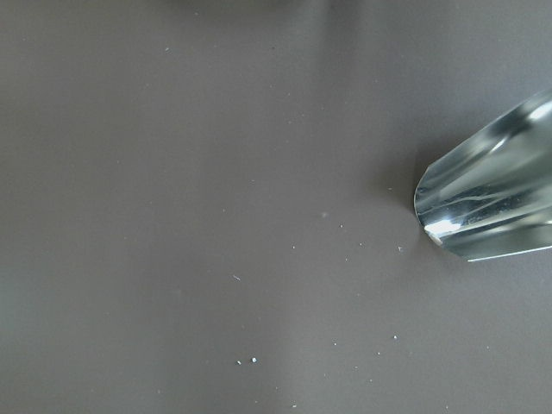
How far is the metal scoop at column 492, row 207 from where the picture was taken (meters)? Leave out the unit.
0.261
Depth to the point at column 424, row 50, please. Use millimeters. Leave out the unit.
283
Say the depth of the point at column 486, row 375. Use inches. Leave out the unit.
11.1
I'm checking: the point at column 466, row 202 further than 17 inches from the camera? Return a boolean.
False
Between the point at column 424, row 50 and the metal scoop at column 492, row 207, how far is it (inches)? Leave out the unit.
4.7
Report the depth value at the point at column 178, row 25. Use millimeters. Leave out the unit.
292
